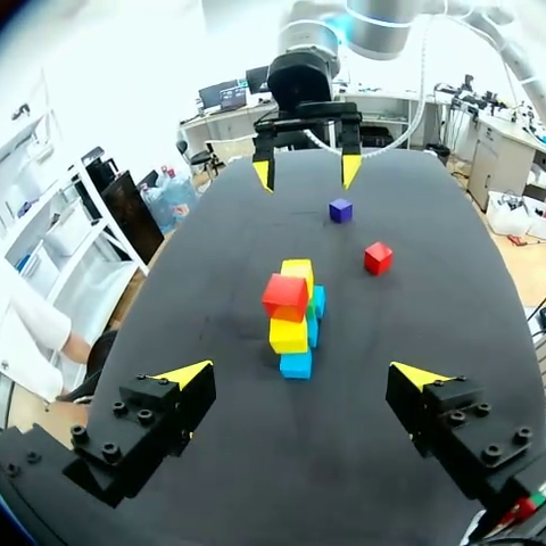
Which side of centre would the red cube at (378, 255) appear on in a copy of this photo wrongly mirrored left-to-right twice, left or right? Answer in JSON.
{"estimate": "right"}
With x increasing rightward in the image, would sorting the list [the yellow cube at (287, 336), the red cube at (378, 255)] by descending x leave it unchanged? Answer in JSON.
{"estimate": "no"}
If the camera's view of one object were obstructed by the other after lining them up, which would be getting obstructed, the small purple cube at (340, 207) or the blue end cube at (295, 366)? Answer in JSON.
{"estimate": "the small purple cube"}
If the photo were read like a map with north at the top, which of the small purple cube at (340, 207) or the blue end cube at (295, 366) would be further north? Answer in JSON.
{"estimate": "the small purple cube"}
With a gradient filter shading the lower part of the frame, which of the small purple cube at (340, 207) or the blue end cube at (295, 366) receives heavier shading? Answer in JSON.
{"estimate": "the blue end cube"}
